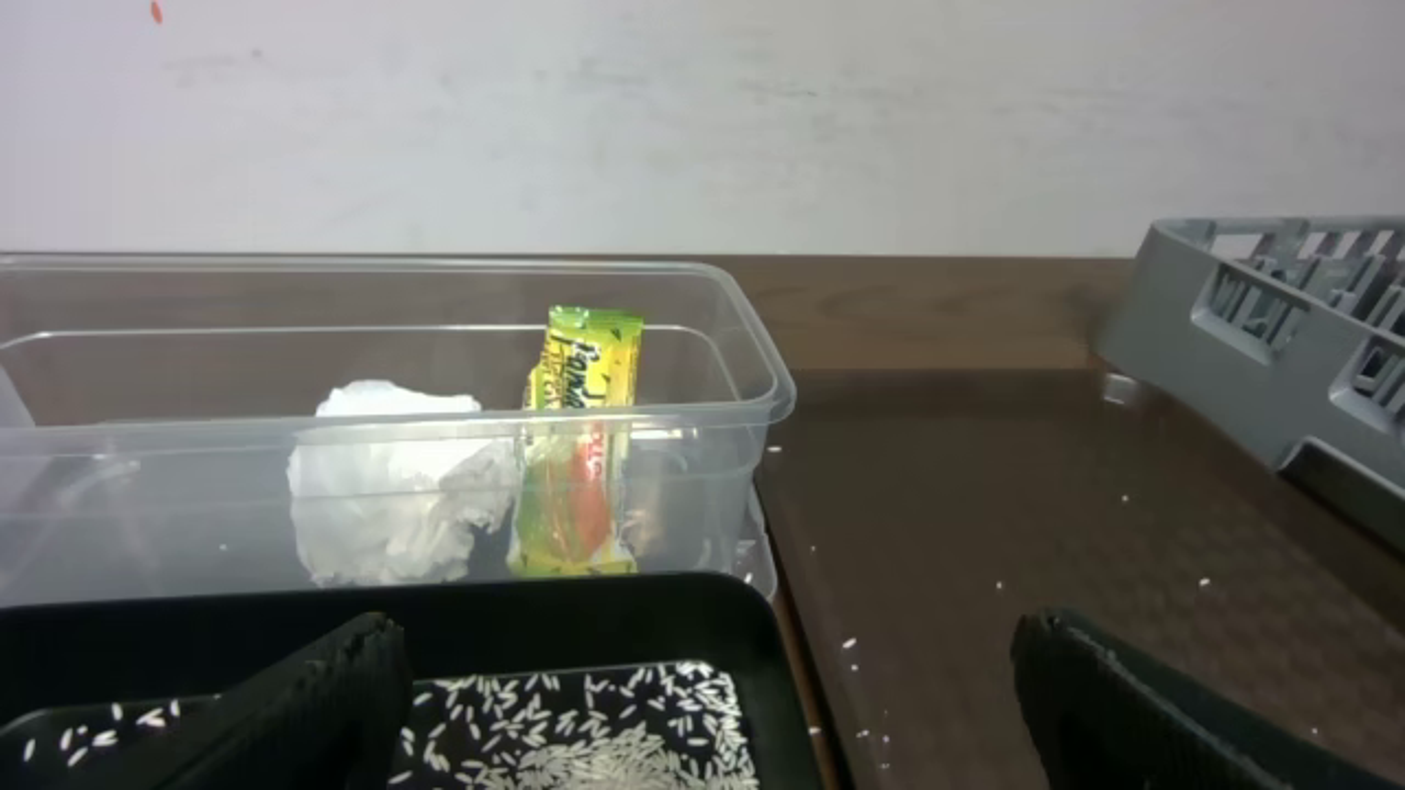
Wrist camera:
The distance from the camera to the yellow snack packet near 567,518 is 0.260 m.
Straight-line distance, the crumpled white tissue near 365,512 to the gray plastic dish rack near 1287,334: 0.488 m.
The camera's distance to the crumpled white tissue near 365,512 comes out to 0.239 m.
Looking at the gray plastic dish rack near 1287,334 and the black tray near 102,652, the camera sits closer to the black tray.
